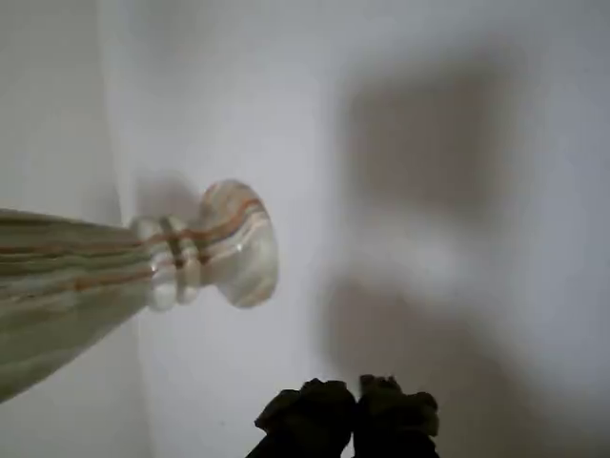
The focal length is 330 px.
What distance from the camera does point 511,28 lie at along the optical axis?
0.086 m

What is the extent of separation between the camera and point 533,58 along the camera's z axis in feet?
0.276

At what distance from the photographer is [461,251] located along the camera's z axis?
110 millimetres
